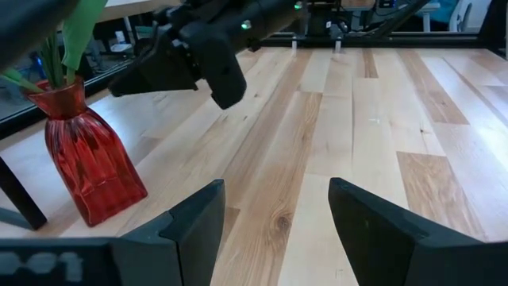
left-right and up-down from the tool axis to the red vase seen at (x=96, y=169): 133 millimeters left, then 29 millimeters down
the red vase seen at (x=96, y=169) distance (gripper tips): 159 millimeters
